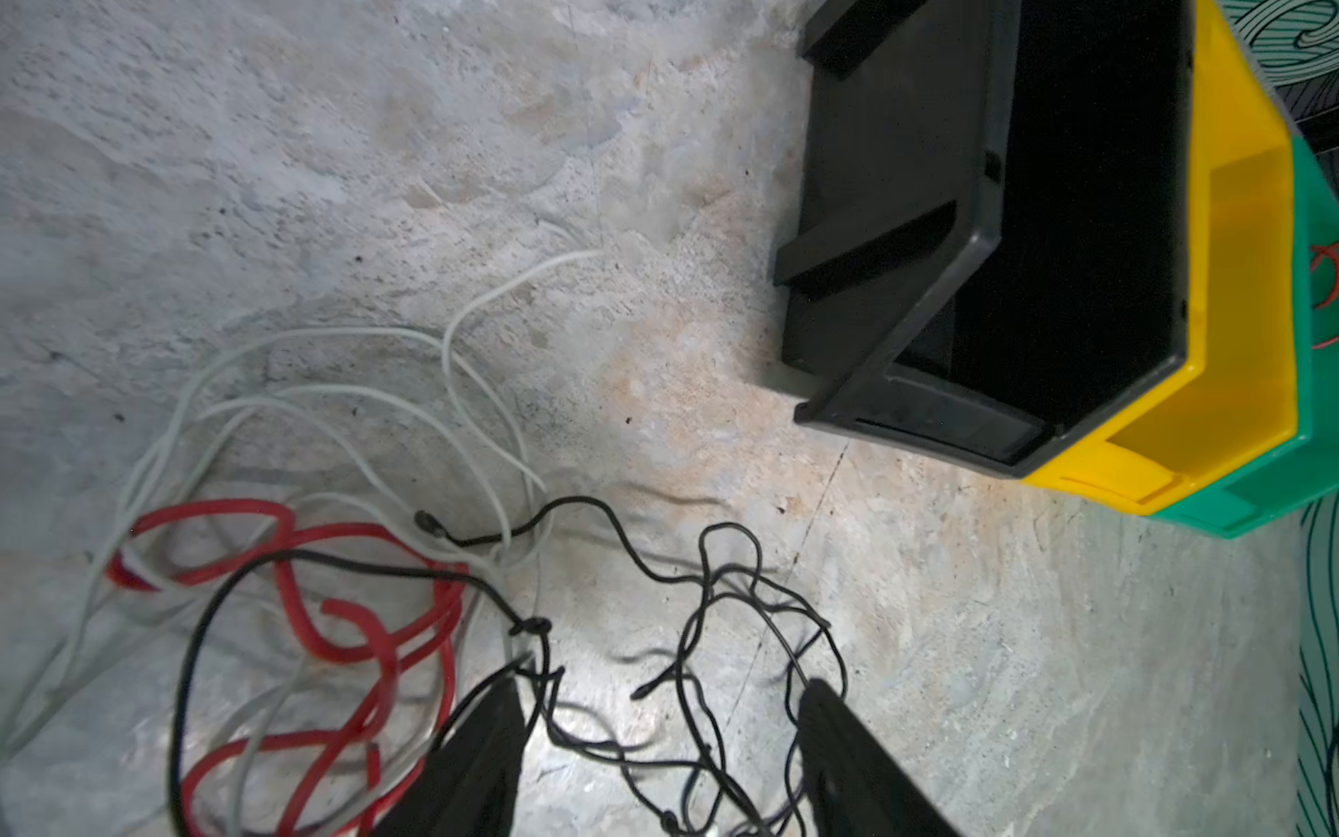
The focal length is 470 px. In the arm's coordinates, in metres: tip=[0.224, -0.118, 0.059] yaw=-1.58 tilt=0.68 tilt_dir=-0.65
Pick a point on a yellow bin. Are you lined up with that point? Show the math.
Yellow bin: pixel (1206, 416)
Where the gripper would land, going straight down: (576, 621)
Gap right in the picture: about 0.297 m
Gap up in the picture: about 0.066 m
Picture right, in the arm's axes = (cos(yaw), sin(yaw)) = (cos(-1.58), sin(-1.58)) = (-0.009, -1.000)
Picture up, in the arm's axes = (-sin(yaw), cos(yaw)) = (1.000, -0.009)
Move = gap right * picture right + gap up * picture up = 0.297 * (-0.009, -1.000) + 0.066 * (1.000, -0.009) = (0.063, -0.298) m
Goal = tip + move = (0.224, -0.118) + (0.063, -0.298) = (0.287, -0.416) m
Length of the move = sqrt(0.063^2 + (-0.298)^2) = 0.305 m
Lined up (within 0.02 m)? 0.305 >= 0.02, so no
